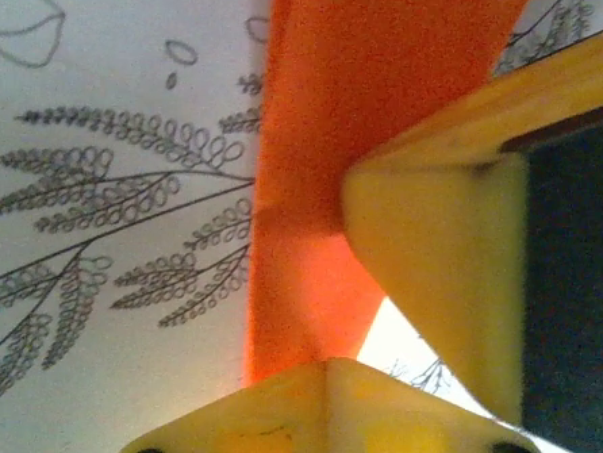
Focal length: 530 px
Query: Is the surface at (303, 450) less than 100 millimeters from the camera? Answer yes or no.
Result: yes
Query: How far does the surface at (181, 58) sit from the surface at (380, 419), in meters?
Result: 0.056 meters or so.
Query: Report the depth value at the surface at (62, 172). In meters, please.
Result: Somewhere near 0.068 meters.
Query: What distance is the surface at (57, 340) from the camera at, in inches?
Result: Around 2.9 inches.
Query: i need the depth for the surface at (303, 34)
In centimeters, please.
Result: It's roughly 7.7 centimeters from the lens.
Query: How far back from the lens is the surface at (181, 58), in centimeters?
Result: It's roughly 7.1 centimeters from the lens.
